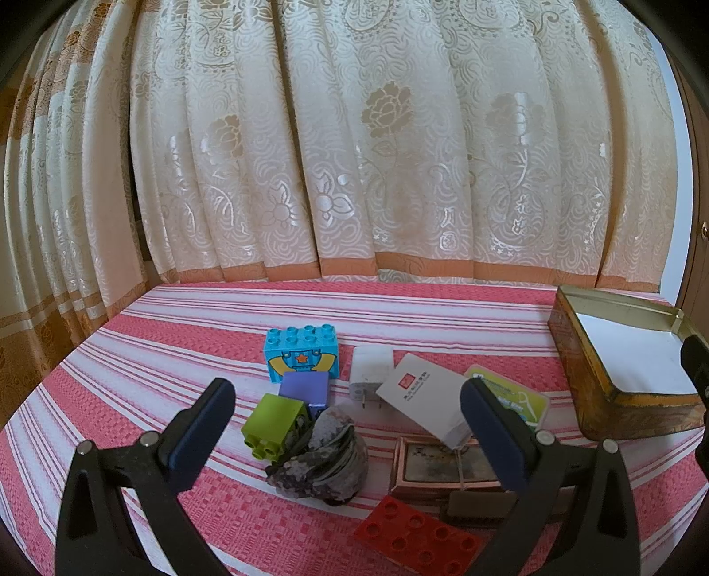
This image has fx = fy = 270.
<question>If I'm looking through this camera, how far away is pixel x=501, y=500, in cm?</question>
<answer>roughly 10.2 cm</answer>
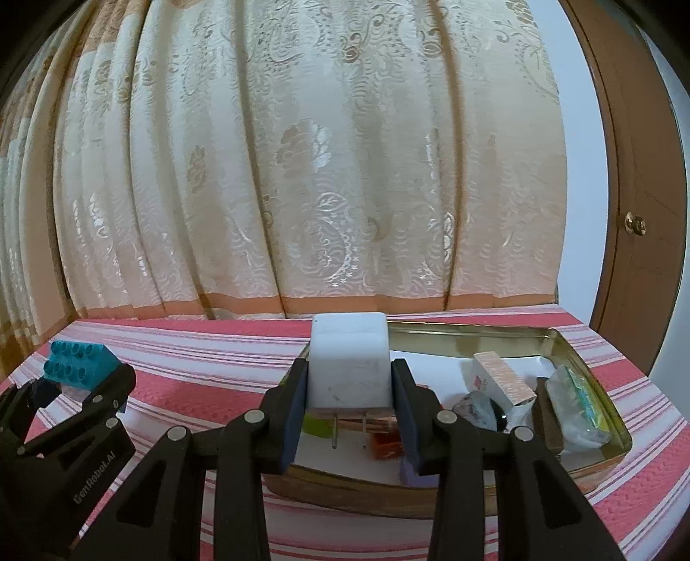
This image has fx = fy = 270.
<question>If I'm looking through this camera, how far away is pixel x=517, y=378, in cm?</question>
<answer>roughly 18.8 cm</answer>
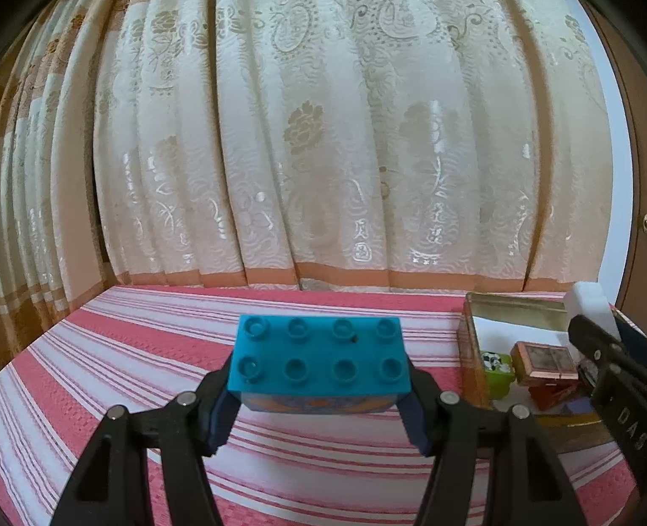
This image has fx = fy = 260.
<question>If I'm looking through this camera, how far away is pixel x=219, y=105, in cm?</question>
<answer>roughly 32.0 cm</answer>
